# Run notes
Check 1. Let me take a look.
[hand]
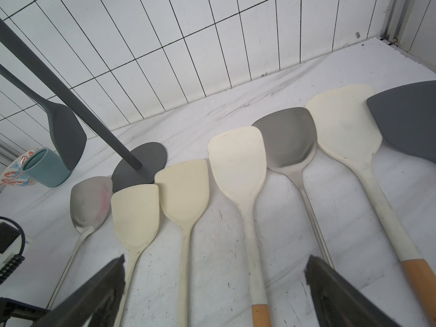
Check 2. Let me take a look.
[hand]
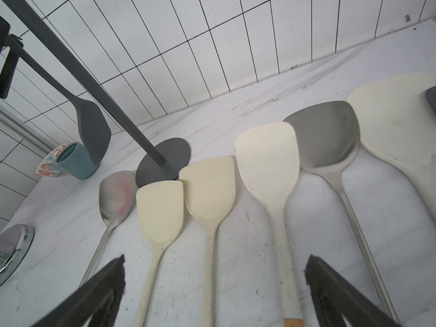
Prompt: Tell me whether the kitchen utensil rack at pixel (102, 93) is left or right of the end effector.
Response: left

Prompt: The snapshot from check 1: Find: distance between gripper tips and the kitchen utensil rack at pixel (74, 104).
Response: 32.3 cm

